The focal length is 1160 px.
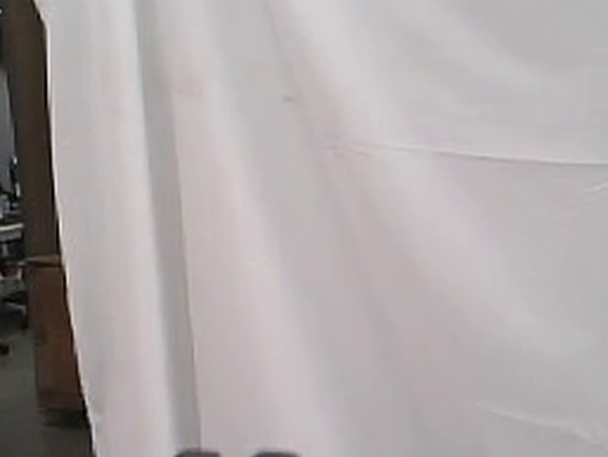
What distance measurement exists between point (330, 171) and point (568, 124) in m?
0.282

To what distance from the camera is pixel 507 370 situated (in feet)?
3.997

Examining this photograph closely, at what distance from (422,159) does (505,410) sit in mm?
274

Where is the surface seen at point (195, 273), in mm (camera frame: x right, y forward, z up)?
(-130, 1384, -54)

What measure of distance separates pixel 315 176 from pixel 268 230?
0.090 meters

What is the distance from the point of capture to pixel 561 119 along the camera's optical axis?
115.3 centimetres

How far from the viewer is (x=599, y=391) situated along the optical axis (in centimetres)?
116.5

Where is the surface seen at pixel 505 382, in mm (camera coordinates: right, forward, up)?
(205, 1221, -158)

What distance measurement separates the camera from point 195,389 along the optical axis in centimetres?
139.2

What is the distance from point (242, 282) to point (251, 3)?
321mm

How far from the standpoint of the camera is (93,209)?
1413 millimetres

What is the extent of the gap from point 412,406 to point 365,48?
390mm

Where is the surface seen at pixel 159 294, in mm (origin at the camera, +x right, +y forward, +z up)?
(-168, 1351, -78)

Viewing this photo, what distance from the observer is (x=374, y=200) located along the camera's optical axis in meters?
1.288

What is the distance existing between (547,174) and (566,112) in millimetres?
63

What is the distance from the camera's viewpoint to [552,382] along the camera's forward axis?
1193 millimetres

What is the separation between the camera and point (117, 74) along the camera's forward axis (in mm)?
1364

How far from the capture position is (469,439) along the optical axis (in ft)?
4.094
